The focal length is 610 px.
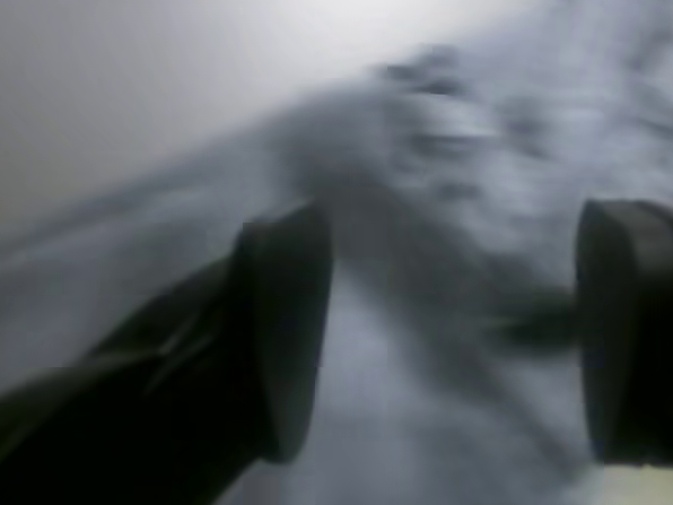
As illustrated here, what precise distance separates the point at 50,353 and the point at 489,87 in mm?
179

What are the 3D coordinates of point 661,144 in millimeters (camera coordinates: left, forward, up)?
(-147, 258, 50)

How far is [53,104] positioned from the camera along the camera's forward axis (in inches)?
7.64

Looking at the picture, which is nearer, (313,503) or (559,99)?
(313,503)

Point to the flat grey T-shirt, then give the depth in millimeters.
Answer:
(438, 495), 196 millimeters

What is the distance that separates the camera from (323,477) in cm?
18.6

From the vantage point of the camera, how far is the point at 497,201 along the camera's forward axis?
0.718 feet

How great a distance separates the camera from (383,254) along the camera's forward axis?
0.679 feet

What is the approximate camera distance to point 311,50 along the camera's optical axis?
0.23 meters

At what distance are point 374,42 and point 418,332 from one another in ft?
0.38

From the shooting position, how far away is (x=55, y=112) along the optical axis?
0.19 m

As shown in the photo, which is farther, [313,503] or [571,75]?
[571,75]

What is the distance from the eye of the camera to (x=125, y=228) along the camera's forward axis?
0.19m

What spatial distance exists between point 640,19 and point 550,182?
124 millimetres

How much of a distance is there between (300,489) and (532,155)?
0.485 ft

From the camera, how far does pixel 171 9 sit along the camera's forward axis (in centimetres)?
21.6

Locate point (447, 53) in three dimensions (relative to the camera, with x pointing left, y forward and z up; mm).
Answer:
(-46, 251, 81)
